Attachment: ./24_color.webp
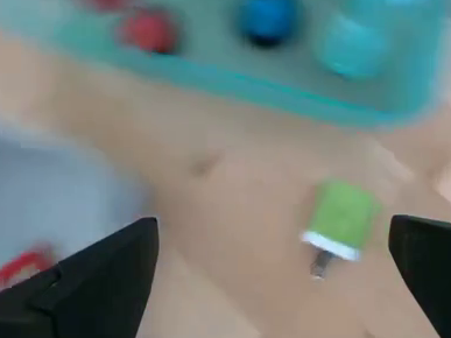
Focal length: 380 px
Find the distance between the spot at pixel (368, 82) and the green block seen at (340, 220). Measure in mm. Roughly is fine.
97
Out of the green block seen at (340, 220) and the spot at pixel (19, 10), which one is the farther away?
spot at pixel (19, 10)
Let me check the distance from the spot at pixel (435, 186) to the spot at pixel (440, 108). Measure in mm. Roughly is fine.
50
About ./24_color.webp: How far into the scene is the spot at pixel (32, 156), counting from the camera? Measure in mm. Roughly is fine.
276
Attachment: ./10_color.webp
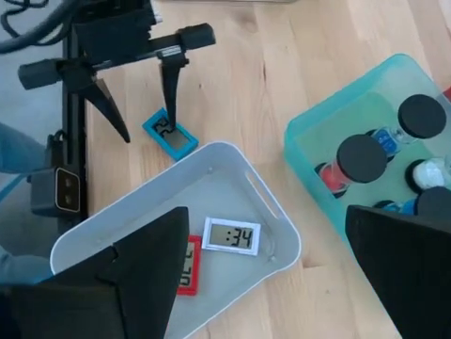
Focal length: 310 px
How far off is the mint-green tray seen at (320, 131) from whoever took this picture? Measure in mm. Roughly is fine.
390
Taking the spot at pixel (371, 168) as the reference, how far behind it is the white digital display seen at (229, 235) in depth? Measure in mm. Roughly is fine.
69
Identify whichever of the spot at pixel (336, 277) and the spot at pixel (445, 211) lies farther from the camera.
spot at pixel (336, 277)
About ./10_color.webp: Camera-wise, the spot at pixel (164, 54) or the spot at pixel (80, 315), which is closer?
spot at pixel (80, 315)
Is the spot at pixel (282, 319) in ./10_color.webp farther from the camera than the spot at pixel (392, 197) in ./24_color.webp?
Yes
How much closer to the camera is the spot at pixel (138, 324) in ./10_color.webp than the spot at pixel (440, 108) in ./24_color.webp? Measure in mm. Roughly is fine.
167
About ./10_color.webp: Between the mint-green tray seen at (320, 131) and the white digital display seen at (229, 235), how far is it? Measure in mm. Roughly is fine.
176
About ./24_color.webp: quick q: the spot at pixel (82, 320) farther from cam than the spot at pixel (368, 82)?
No
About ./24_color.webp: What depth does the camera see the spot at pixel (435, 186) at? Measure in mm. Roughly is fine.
233
